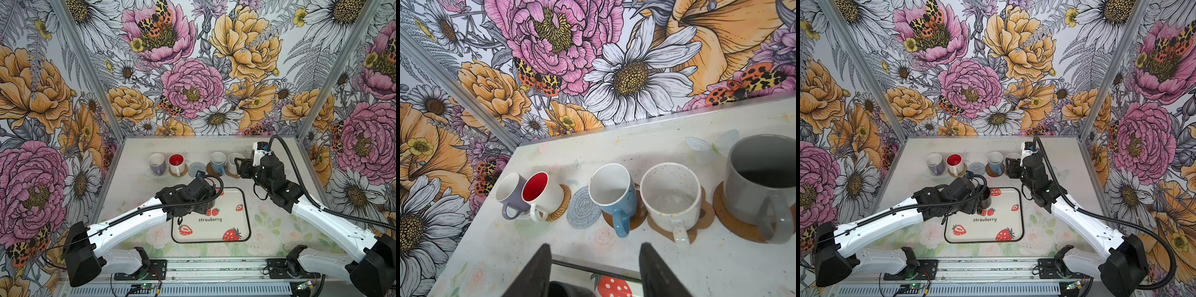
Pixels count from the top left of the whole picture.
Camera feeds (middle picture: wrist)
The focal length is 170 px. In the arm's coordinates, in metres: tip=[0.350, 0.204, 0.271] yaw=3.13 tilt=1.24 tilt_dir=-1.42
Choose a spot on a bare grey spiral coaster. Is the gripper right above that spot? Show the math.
Bare grey spiral coaster: at (582, 208)
Where the gripper would land: (662, 295)
Gap right in the image ≈ -0.154 m
Gap up in the image ≈ 0.173 m
Image right, in the arm's axes = (cos(yaw), sin(yaw)) = (cos(3.13), sin(3.13)) = (-1.000, 0.012)
Image up, in the arm's axes = (-sin(yaw), cos(yaw)) = (-0.012, -1.000)
Move = gap right · image right + gap up · image up = -0.154 · (-1.000, 0.012) + 0.173 · (-0.012, -1.000) = (0.152, -0.175) m
Goal = tip + move = (0.350, 0.204) + (0.152, -0.175) = (0.502, 0.029) m
Distance to move = √(0.152² + (-0.175)²) = 0.232 m
Lined up (within 0.02 m)? 0.232 ≥ 0.02, so no
